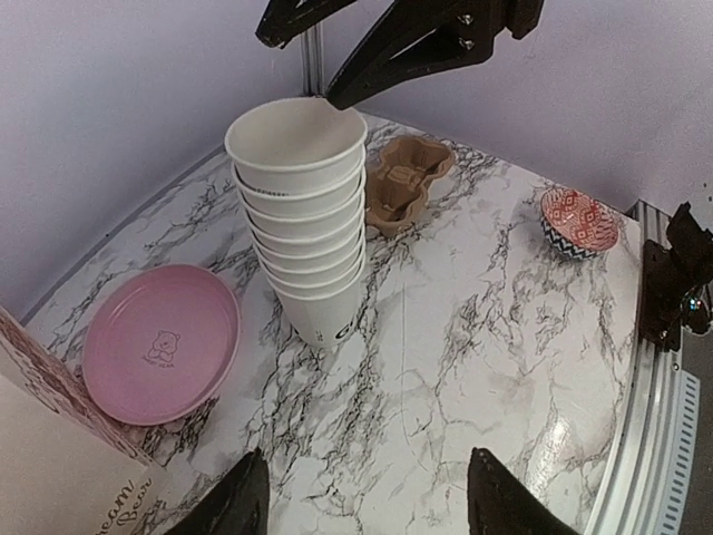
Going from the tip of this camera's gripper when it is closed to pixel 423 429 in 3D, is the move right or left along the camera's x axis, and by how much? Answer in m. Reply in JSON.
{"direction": "right", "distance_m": 0.056}

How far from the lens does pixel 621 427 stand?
32.2 cm

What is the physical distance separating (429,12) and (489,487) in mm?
144

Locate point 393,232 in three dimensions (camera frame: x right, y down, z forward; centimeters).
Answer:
(3.8, -5.4, 47.2)

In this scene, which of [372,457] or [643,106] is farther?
[643,106]

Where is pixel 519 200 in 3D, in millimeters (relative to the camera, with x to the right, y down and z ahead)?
(239, -115, 537)

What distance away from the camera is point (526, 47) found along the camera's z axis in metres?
0.505

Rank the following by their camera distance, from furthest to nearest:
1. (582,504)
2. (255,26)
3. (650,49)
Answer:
1. (255,26)
2. (650,49)
3. (582,504)

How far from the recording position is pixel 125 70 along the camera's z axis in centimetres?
41.0

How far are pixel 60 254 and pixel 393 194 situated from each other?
0.506 metres

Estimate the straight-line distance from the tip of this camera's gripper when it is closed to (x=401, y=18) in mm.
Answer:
147

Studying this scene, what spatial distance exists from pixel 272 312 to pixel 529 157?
0.545m

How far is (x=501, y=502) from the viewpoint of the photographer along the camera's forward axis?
65 mm

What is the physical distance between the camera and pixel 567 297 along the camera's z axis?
424 mm

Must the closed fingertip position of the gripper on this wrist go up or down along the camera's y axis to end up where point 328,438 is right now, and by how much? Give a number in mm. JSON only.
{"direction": "down", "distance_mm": 98}

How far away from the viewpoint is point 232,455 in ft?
1.022

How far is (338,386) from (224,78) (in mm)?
555

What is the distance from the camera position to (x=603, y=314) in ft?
1.339

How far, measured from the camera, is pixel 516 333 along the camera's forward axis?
15.50 inches

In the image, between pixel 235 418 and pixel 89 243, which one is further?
pixel 89 243

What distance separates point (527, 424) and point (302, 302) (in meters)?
0.248

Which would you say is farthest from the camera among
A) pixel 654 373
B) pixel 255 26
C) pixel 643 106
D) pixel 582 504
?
pixel 255 26

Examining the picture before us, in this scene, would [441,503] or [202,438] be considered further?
[202,438]

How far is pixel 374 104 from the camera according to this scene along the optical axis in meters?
0.744

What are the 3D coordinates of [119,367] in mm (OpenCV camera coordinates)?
(-273, 103, 352)

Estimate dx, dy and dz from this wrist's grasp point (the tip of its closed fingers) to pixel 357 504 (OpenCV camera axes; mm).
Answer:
(-7, 147, 195)

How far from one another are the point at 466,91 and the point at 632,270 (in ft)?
1.393
